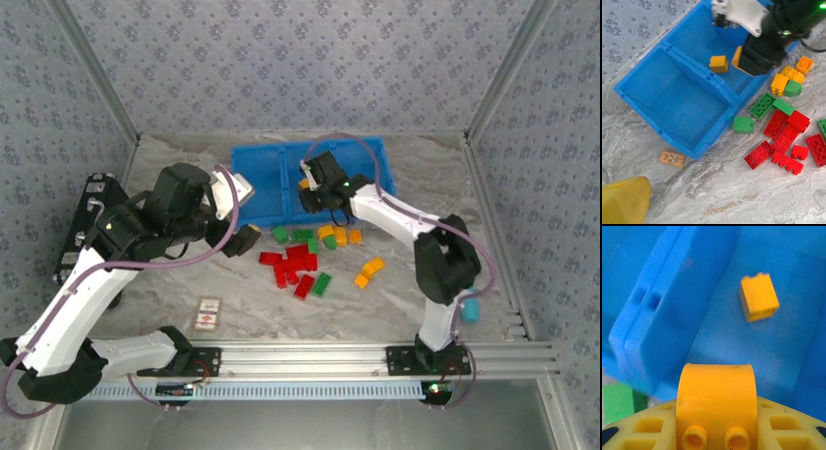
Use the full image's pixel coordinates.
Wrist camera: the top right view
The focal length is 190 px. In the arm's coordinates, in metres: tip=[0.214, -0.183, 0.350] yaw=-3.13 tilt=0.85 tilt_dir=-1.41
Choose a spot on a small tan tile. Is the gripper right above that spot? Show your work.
Small tan tile: at (672, 157)
Spot straight below the gripper: (770, 192)
Error right in the picture ≈ -0.224 m
Error up in the picture ≈ 0.076 m
Picture right, in the arm's axes = (cos(yaw), sin(yaw)) = (cos(-3.13), sin(-3.13)) = (-1.000, -0.012)
Picture up, in the arm's axes = (-sin(yaw), cos(yaw)) = (0.012, -1.000)
Move = error right × picture right + error up × picture up = -0.224 × (-1.000, -0.012) + 0.076 × (0.012, -1.000) = (0.225, -0.073) m
Target = tip + move = (0.214, -0.183) + (0.225, -0.073) = (0.439, -0.256) m
Length of the move = √(0.225² + (-0.073)²) = 0.237 m
Lined up (within 0.02 m)? 0.237 ≥ 0.02, so no
